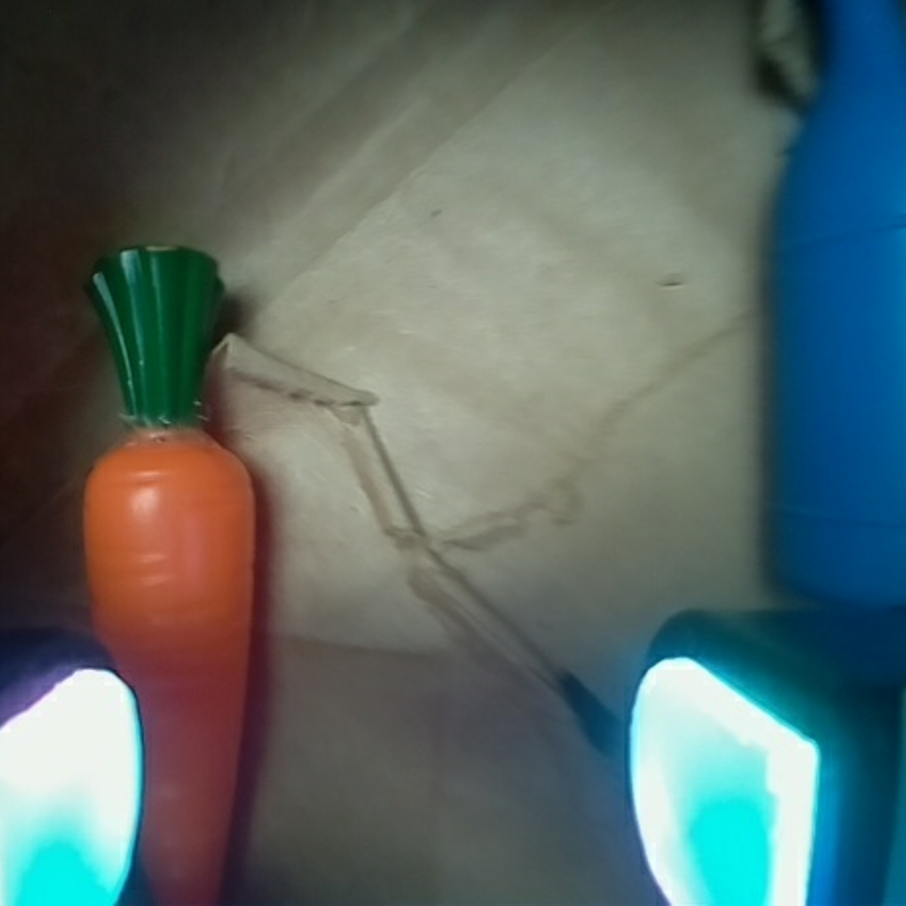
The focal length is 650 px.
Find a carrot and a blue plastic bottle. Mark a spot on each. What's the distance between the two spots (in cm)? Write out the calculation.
Carrot: at (166, 511), depth ≈ 10.8 cm
Blue plastic bottle: at (893, 306), depth ≈ 8.7 cm
Gap in the image plane ≈ 11.3 cm
Depth gap = 10.8 - 8.7 = 2.1 cm
Total distance = √(gap in the image plane² + depth gap²) = √(11.3² + 2.1²) = 11.5 cm
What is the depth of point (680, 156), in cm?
11.8
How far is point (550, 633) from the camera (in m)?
0.118
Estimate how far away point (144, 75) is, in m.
0.117
